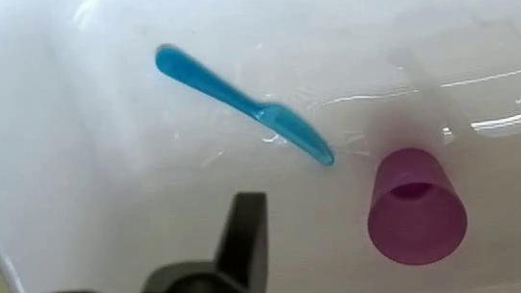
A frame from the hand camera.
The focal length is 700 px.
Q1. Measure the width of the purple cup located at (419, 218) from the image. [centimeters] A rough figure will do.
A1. about 8 centimeters

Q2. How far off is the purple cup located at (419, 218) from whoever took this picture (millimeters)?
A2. about 550 millimeters

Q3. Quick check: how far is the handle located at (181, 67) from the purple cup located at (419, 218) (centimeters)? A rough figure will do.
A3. about 23 centimeters

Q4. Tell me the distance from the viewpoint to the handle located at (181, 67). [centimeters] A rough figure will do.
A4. about 58 centimeters

